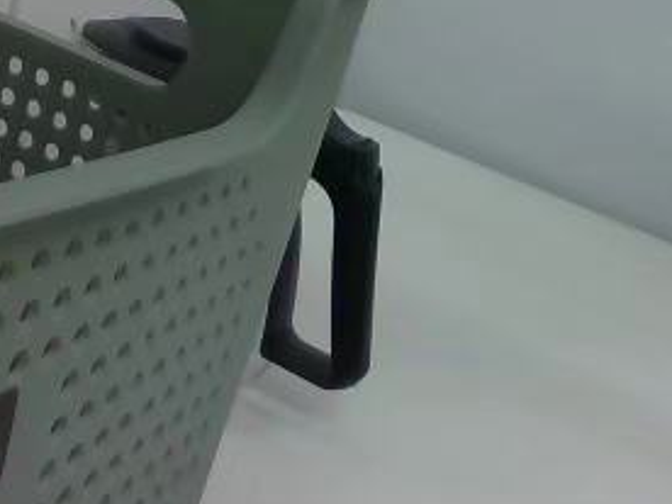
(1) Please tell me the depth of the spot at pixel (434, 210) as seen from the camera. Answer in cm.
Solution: 85.8 centimetres
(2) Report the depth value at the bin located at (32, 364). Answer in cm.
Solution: 27.3 centimetres
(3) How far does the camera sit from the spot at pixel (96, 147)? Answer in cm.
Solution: 43.8 centimetres
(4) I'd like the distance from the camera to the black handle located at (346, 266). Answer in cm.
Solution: 52.9 centimetres
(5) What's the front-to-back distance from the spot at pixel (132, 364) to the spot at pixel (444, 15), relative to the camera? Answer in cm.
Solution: 67.6 centimetres
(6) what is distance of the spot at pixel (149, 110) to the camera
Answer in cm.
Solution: 42.9 centimetres
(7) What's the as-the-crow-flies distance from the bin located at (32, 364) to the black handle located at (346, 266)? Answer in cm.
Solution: 26.4 centimetres
